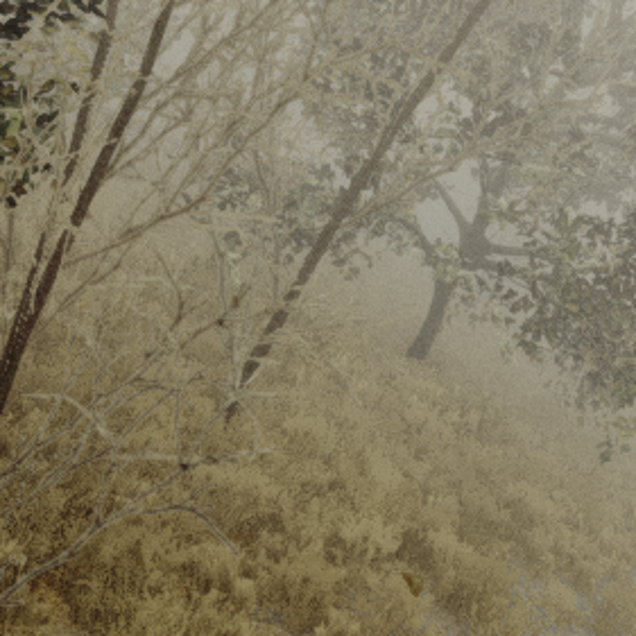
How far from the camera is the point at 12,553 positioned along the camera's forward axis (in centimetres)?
524

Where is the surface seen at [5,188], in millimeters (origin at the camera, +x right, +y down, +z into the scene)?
(-1637, -735, 4300)

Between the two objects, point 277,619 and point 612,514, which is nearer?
point 277,619

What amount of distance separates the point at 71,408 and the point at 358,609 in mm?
3138

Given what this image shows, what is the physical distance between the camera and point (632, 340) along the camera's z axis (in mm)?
10759

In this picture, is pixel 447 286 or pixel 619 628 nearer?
pixel 619 628

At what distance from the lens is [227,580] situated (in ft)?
20.1

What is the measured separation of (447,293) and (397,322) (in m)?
4.11

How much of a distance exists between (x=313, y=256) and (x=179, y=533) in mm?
4033

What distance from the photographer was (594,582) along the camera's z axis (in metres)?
8.97

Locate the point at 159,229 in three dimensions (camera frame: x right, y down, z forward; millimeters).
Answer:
(-3164, -1963, 16176)

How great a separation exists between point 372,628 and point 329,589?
0.62 m

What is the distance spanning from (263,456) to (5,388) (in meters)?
4.12

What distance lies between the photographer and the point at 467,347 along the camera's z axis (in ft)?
69.2

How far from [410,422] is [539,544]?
305 cm

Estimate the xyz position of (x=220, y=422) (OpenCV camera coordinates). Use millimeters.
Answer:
(-876, 994, 7778)

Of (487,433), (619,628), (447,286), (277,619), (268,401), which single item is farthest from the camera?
(447,286)

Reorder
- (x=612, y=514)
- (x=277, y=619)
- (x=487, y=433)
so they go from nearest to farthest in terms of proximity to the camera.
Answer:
(x=277, y=619) → (x=612, y=514) → (x=487, y=433)

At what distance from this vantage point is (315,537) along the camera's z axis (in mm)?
7140

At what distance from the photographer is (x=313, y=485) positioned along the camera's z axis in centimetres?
846

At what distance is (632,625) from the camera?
8.64m

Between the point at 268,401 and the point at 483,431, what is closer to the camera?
the point at 268,401

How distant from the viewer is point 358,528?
7.16m
